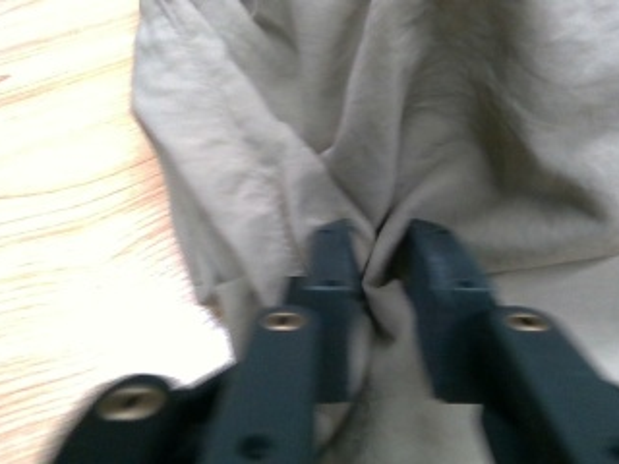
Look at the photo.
1. Estimate the distance from the camera to the shorts at (527, 124).
9.9 centimetres
2. Give me the depth of pixel (569, 192).
9.5 centimetres
3. Out of pixel (12, 393) and pixel (47, 62), which one is the farther away?
Pixel (47, 62)
4. Give the depth of pixel (173, 333) relative to the camera.
11.6 centimetres
5. Checking: how far is pixel (88, 58) from my camera right now?
17.9 centimetres
6. Tell me the distance from the camera to pixel (262, 238).
10.2 centimetres
7. Tell me how far it is between the shorts at (527, 124) and pixel (12, 393).
14.7 centimetres
8. At what distance from the camera does pixel (411, 275) appear?
9.3 centimetres
